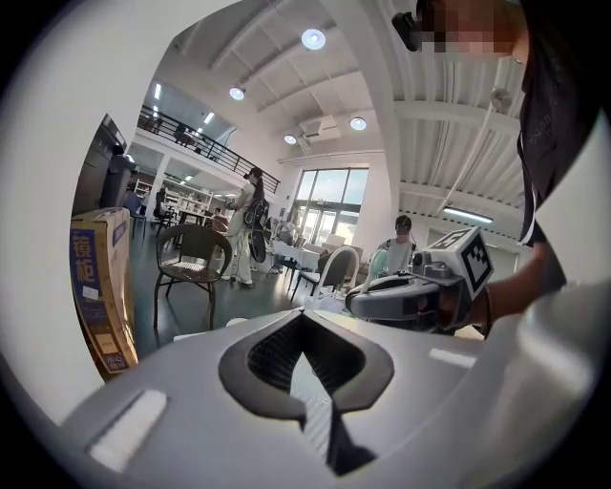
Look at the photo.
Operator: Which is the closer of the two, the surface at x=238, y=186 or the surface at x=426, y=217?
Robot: The surface at x=426, y=217.
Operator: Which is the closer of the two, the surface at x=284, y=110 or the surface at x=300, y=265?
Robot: The surface at x=300, y=265.
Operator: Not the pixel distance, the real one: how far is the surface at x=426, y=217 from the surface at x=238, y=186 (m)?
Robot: 7.08 m.
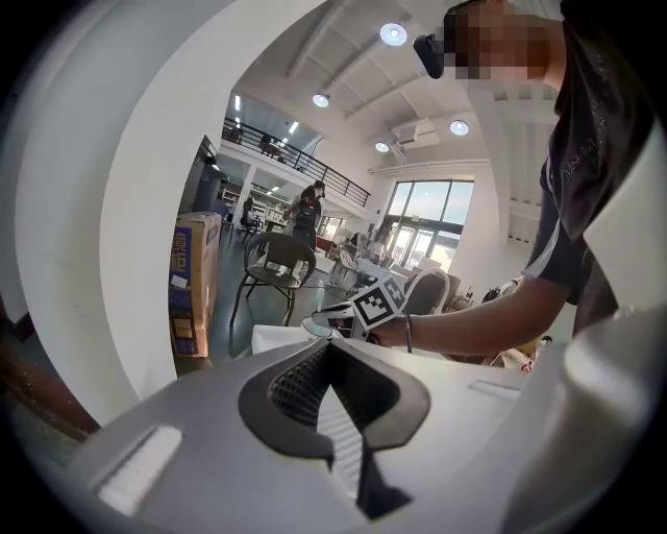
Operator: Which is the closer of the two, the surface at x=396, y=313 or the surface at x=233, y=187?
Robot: The surface at x=396, y=313.
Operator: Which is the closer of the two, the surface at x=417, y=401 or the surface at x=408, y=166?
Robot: The surface at x=417, y=401.
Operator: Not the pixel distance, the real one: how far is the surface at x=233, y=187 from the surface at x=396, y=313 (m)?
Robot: 6.53 m.
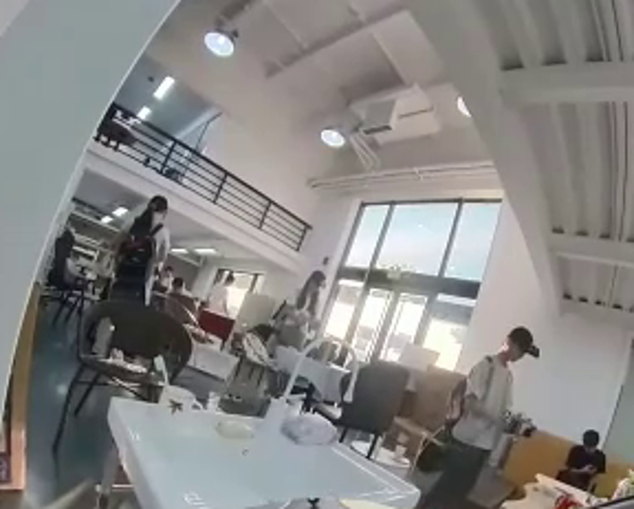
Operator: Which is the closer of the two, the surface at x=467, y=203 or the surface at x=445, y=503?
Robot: The surface at x=445, y=503.
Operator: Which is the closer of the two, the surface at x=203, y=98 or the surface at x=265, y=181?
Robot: The surface at x=203, y=98.
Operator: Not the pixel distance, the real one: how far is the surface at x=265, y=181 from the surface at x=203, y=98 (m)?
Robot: 2.14 m.
